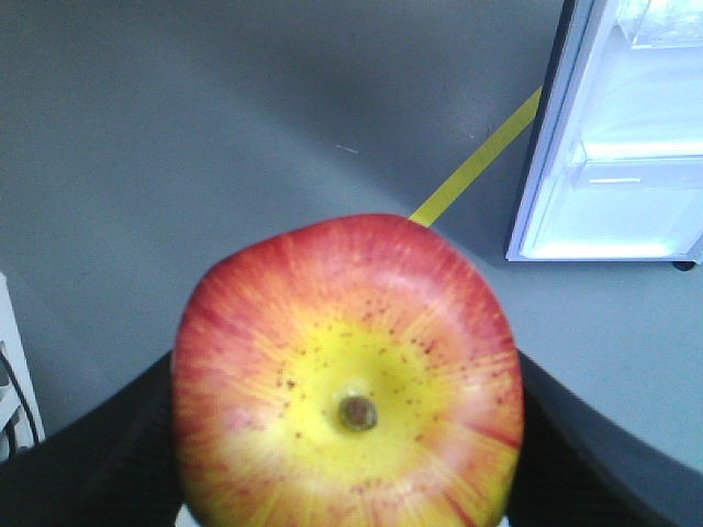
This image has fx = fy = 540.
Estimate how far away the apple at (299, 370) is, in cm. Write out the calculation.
Real size ≈ 6.3 cm
Opposite edges: (173, 370), (520, 370)
Size in the image = 520 − 173 = 347 px
Depth = focal length × real size / size in the image = 540 × 6.3 / 347 = 9.8 cm
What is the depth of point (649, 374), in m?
1.085
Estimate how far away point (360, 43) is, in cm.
174.2
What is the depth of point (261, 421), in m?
0.092
